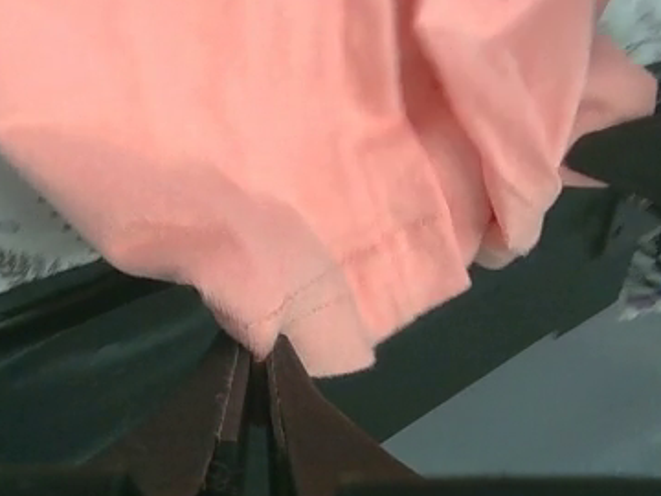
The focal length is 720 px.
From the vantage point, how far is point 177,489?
0.230 ft

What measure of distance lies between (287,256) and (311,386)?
0.040 m

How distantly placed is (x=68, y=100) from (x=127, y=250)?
36 mm

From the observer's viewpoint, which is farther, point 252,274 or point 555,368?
point 555,368

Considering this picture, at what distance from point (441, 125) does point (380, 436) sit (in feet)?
0.508

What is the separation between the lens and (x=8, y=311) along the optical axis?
165 millimetres

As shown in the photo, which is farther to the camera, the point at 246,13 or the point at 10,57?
the point at 246,13

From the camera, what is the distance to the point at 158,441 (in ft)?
0.284

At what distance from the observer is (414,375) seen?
311 mm

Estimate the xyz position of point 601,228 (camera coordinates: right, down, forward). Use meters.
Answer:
(0.135, -0.009, 0.377)

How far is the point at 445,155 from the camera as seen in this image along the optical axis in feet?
0.688

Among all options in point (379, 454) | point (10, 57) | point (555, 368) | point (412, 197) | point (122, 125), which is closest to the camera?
point (379, 454)

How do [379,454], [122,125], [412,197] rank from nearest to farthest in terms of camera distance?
[379,454] < [122,125] < [412,197]

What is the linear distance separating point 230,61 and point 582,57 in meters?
0.109

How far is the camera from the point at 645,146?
223 millimetres

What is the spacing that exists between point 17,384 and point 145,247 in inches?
2.93

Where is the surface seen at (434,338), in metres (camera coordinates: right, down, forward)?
(0.043, 0.038, 0.309)

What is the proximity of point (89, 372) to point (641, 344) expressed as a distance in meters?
0.419

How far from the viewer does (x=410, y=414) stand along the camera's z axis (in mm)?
321

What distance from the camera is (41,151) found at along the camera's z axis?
0.436 ft

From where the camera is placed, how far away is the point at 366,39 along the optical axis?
0.625 feet

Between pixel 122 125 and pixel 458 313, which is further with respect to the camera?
pixel 458 313

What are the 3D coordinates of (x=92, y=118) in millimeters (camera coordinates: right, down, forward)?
(-49, -27, 144)
